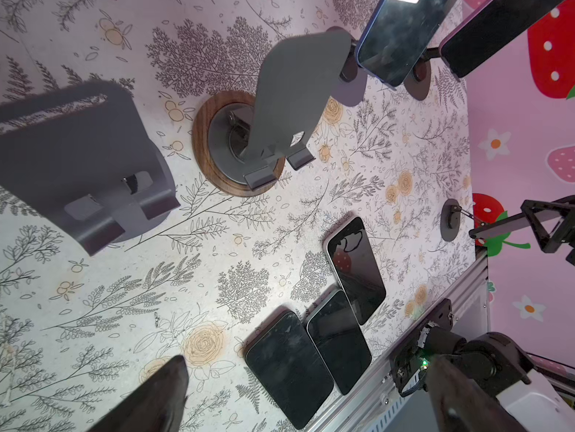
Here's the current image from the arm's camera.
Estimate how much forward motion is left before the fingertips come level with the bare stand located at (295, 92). 10.7 cm
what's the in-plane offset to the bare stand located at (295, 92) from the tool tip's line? Left 0.7 cm and up 8.9 cm
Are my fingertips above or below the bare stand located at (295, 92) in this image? Below
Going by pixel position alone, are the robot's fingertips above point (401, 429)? Yes
